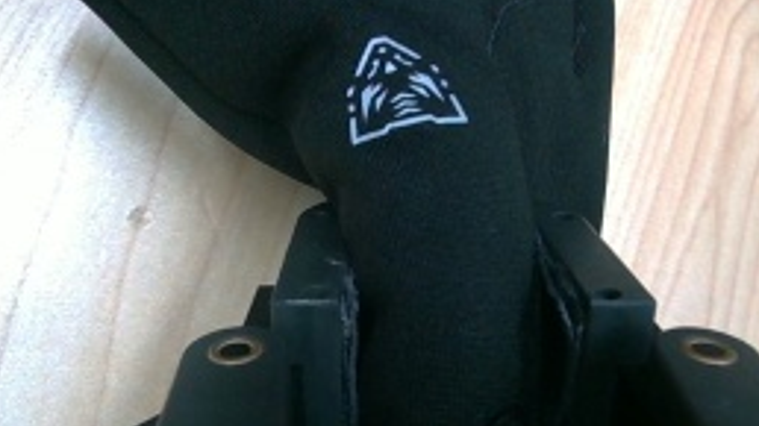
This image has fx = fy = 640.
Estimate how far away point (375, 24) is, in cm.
9.6
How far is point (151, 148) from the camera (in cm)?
12.4
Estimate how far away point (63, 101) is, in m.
0.122
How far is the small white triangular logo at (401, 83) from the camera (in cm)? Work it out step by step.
Real size: about 1.4 cm
Edges: (347, 95), (440, 75)
Size in pixels = sqrt((440 - 347)^2 + (95 - 75)^2) = 95 px
Depth = focal length * real size / size in pixels = 640 * 1.4 / 95 = 9.4 cm
